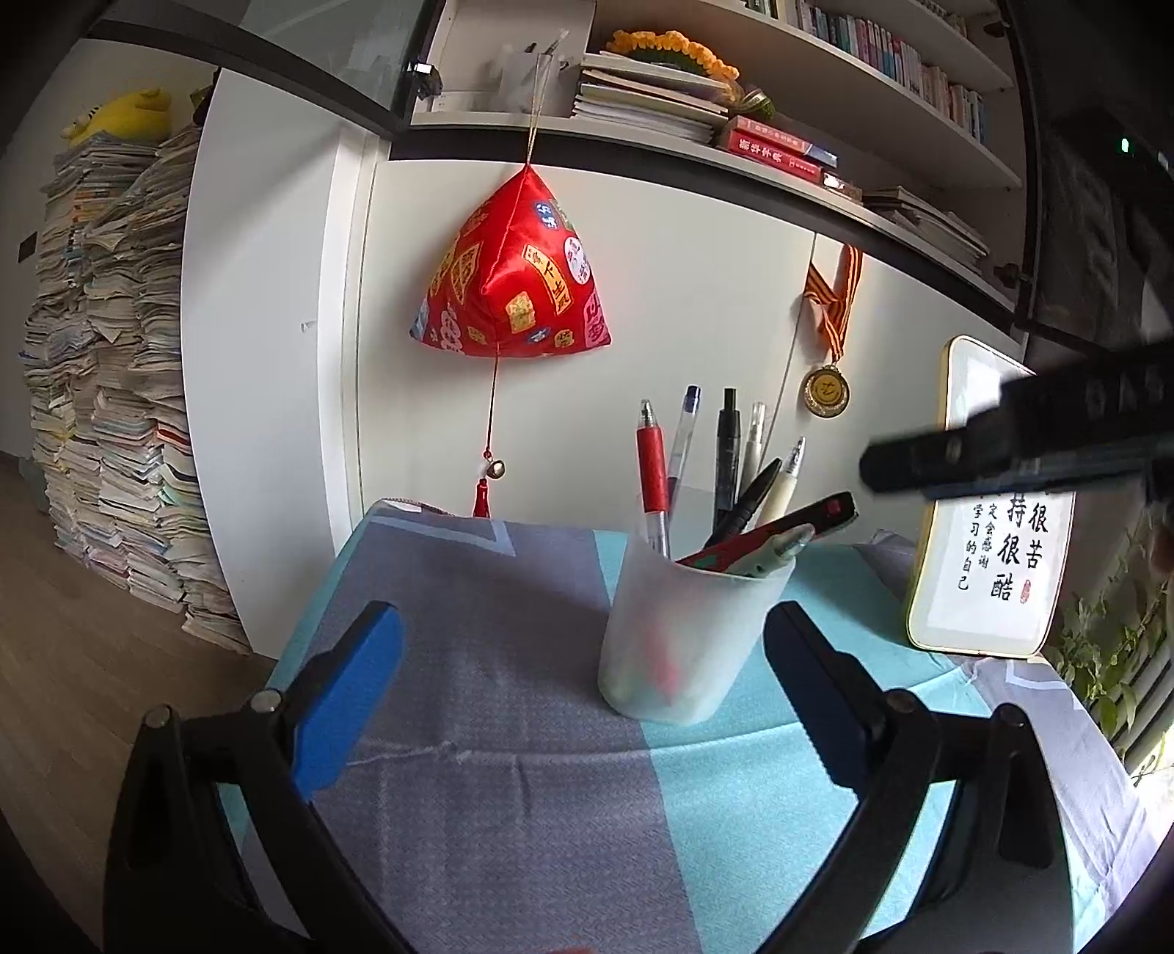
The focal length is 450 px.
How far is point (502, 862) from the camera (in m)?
0.117
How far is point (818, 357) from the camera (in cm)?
50.7
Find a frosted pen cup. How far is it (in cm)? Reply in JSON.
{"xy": [682, 638], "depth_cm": 16.1}
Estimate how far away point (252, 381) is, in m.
0.404
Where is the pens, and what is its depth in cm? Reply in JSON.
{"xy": [726, 470], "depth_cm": 19.6}
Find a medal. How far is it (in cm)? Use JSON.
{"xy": [827, 392], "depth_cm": 51.1}
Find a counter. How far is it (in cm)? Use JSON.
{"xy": [475, 807], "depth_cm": 13.6}
